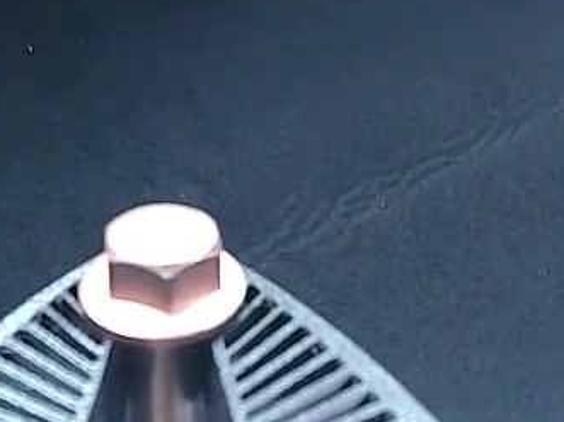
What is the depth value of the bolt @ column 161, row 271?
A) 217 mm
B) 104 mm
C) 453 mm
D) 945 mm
B)
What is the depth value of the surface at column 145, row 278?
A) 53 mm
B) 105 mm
B)
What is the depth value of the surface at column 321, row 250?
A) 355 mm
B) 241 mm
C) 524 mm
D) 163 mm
A)
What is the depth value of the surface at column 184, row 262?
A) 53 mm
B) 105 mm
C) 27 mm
B)
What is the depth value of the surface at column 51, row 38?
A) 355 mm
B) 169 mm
A)
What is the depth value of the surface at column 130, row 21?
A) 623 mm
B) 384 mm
B)
